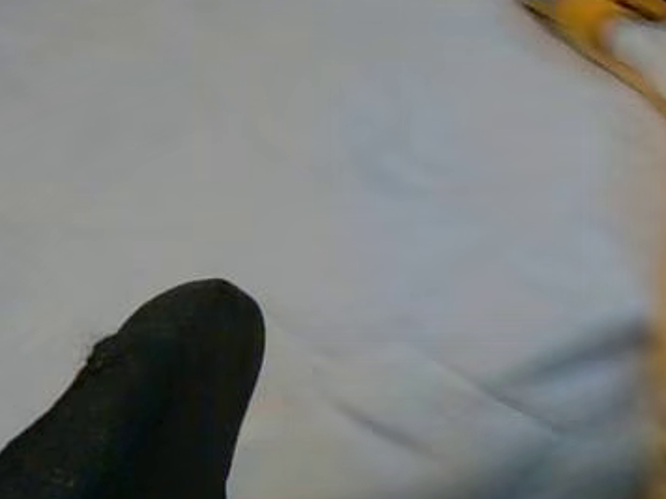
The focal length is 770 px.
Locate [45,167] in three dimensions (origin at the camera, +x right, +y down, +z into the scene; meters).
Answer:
(-0.169, -0.049, 0.485)

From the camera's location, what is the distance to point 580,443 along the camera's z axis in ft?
1.028

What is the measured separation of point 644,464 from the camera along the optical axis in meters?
0.316

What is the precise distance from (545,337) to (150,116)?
0.993 feet

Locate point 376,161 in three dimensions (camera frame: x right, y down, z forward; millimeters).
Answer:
(25, -48, 422)

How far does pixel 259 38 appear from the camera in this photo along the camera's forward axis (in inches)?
21.86

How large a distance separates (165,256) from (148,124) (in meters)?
0.130

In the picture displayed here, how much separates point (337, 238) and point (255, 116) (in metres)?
0.133

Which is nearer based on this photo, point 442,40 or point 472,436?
point 472,436

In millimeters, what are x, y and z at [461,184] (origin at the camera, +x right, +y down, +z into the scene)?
(67, -34, 394)

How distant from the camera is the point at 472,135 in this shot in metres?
0.421

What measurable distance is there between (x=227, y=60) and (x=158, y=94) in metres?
0.053

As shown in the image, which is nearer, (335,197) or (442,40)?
(335,197)

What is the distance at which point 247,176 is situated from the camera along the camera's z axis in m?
0.437

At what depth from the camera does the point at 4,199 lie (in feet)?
1.532

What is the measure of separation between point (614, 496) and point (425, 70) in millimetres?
279

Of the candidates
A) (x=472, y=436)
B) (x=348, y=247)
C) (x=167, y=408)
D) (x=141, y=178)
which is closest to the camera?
(x=167, y=408)

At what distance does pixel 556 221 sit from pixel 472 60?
0.159 m

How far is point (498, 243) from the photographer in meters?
0.358

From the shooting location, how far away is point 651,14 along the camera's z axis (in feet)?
1.357

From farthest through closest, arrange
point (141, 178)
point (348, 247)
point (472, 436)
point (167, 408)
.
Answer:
point (141, 178), point (348, 247), point (472, 436), point (167, 408)

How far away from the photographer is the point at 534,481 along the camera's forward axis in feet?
1.043
